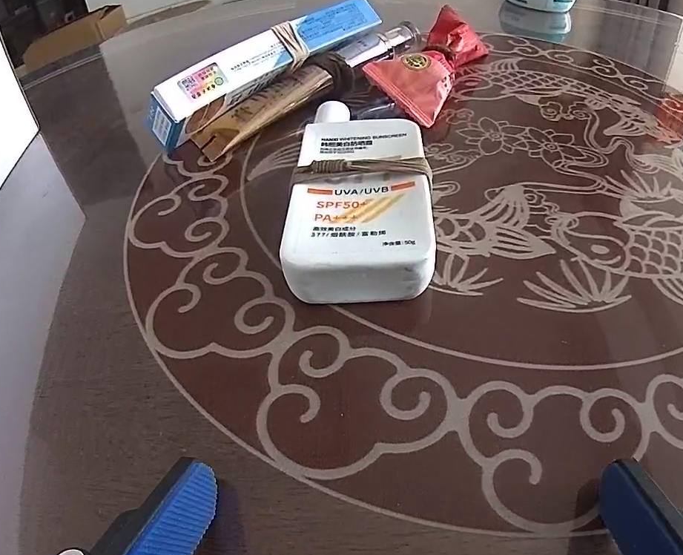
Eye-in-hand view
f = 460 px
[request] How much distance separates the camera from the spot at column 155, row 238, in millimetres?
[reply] 181
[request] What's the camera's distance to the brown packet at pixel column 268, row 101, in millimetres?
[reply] 224
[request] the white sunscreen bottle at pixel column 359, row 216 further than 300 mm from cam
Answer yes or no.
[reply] no
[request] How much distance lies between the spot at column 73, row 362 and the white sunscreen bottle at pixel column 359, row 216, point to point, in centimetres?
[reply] 11.6
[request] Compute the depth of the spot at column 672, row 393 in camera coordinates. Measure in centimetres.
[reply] 11.0
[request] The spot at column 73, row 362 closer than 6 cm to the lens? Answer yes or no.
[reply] no
